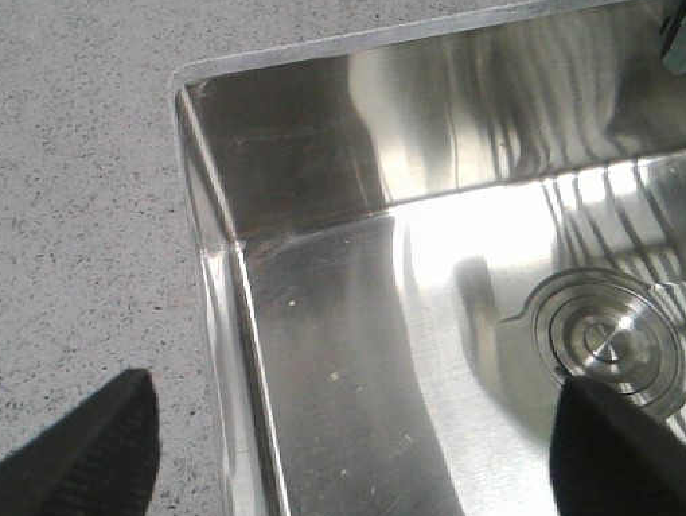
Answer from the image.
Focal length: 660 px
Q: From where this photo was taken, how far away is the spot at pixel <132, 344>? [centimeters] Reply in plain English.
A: Along the camera's viewing axis, the spot at pixel <132, 344> is 32.7 centimeters out.
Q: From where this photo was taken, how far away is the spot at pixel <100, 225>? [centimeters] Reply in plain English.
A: Along the camera's viewing axis, the spot at pixel <100, 225> is 36.1 centimeters out.
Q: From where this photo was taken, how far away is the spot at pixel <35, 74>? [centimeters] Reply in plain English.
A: Along the camera's viewing axis, the spot at pixel <35, 74> is 41.7 centimeters out.
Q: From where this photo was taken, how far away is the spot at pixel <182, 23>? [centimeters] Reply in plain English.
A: Along the camera's viewing axis, the spot at pixel <182, 23> is 44.2 centimeters out.
